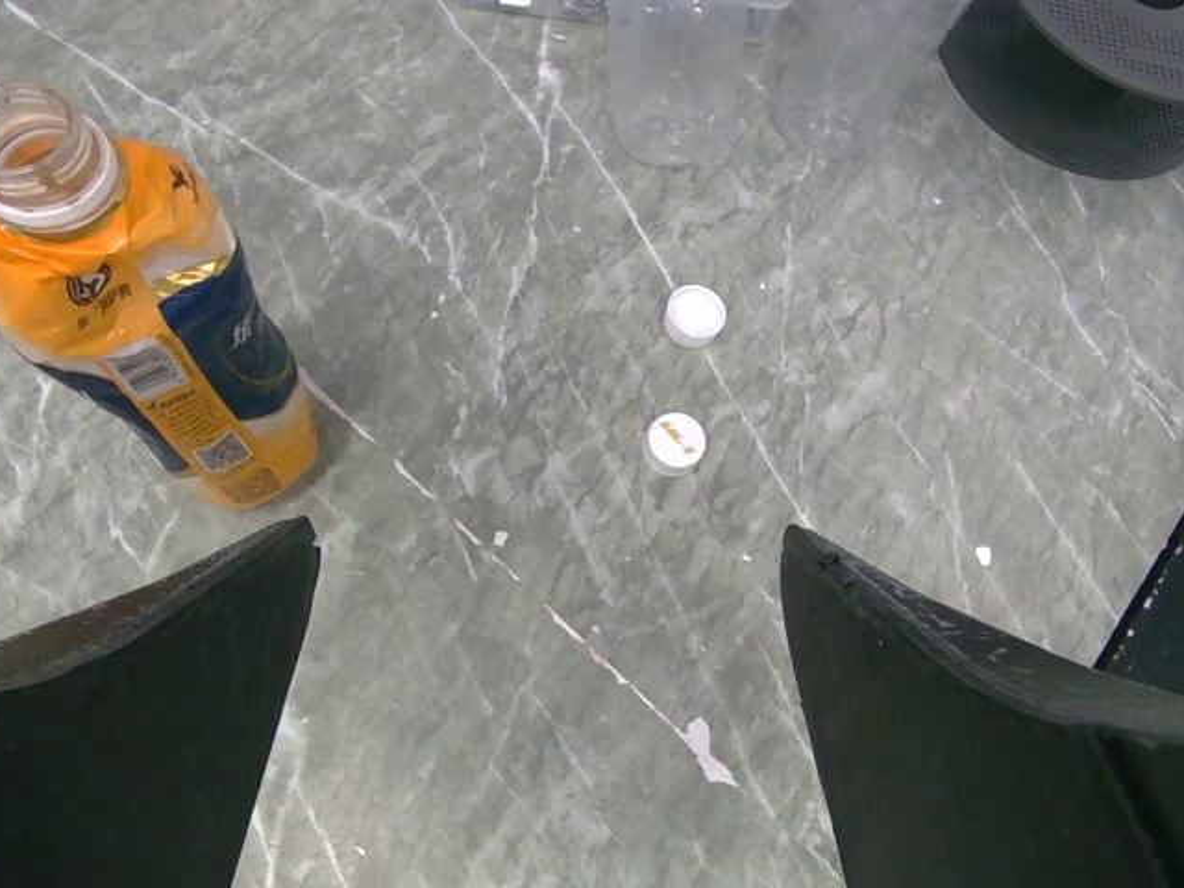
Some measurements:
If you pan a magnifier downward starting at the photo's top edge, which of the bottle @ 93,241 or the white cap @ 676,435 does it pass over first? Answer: The bottle
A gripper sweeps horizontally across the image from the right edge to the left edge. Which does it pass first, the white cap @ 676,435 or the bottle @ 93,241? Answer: The white cap
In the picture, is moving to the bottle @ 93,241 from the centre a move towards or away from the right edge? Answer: Away from
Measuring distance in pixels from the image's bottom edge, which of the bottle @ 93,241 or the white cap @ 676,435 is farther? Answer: The bottle
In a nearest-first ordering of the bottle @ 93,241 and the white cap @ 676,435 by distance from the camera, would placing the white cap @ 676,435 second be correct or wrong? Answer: Correct
